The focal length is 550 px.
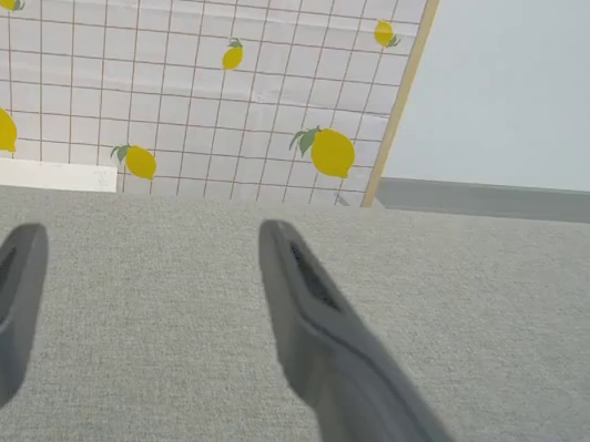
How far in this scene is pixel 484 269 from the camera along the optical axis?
416 millimetres

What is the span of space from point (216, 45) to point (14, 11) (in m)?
0.293

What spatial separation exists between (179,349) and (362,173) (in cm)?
73.5

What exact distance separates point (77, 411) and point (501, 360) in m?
0.222

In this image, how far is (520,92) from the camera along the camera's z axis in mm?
1164

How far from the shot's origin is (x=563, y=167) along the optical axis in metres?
1.285

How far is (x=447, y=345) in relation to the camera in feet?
1.070

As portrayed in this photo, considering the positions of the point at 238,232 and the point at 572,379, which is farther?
the point at 238,232

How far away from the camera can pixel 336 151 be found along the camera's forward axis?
0.934m

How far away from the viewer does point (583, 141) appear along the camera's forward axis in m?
1.261

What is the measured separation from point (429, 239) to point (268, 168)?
0.511 metres

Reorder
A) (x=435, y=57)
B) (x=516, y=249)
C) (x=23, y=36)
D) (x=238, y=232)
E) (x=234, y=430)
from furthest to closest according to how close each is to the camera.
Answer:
1. (x=435, y=57)
2. (x=23, y=36)
3. (x=516, y=249)
4. (x=238, y=232)
5. (x=234, y=430)

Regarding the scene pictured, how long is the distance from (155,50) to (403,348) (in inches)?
23.95

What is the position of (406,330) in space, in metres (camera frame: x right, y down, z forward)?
(0.057, 0.059, 0.329)

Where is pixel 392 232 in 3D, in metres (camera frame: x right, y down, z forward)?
(0.067, 0.008, 0.439)

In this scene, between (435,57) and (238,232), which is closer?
(238,232)

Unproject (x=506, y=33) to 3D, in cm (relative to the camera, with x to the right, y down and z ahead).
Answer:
(36.0, -33.3, 109.4)

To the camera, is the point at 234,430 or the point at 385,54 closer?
the point at 234,430

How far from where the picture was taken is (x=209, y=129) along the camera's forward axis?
0.857 m

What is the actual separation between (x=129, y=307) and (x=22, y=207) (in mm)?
130

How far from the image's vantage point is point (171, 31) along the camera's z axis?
2.502ft

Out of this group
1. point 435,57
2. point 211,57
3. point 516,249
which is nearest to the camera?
point 516,249

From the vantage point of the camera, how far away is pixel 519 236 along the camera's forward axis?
48.6 cm
